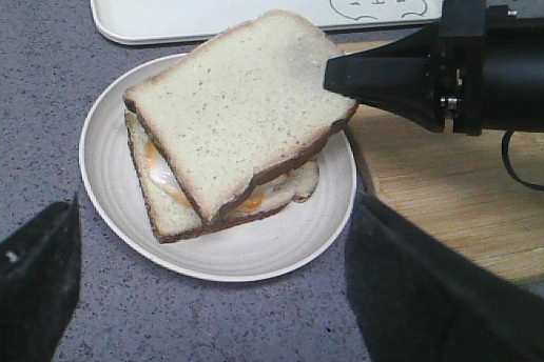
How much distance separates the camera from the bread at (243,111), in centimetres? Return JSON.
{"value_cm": 34.3}
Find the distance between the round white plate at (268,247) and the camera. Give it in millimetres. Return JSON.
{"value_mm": 348}
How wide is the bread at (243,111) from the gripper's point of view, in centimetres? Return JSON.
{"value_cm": 14.0}
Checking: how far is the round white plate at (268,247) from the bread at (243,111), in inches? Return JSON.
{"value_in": 3.7}
